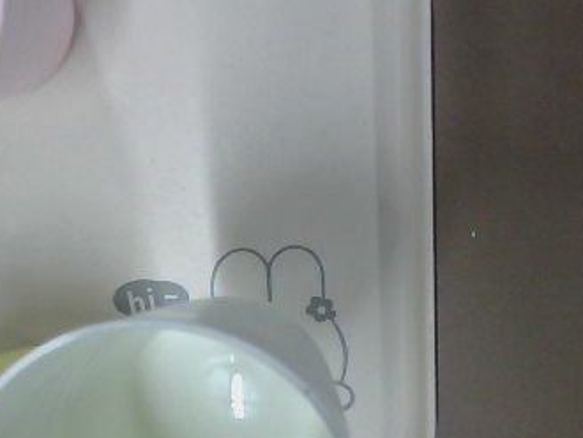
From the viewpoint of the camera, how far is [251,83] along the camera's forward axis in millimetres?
289

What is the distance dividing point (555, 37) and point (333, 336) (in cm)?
13.2

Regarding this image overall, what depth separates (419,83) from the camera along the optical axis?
283 mm

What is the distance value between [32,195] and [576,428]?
0.218m

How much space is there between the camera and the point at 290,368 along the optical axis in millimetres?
149

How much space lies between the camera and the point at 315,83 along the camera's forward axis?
0.287 metres

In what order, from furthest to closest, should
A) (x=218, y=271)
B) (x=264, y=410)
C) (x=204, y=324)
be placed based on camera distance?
(x=218, y=271)
(x=264, y=410)
(x=204, y=324)

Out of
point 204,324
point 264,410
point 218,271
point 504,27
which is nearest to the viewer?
point 204,324

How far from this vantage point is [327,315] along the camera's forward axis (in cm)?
30.1

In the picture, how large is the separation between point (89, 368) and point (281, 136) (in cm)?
12.3

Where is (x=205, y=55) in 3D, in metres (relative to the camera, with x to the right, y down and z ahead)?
(-0.030, -0.058, 0.289)

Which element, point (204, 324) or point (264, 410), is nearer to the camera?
point (204, 324)

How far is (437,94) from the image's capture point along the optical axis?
28.7cm

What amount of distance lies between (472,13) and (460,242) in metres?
0.081

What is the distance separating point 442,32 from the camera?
28.3cm

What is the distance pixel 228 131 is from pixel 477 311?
0.365 ft

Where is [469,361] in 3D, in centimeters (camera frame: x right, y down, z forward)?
(6.5, 5.2, 30.1)

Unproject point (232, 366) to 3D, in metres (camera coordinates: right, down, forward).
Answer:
(-0.016, 0.039, 0.217)

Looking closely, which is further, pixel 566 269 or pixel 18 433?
pixel 566 269

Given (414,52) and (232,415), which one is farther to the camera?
(414,52)

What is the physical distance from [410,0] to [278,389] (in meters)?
0.141

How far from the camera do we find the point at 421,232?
29.1 cm

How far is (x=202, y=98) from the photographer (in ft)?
0.957
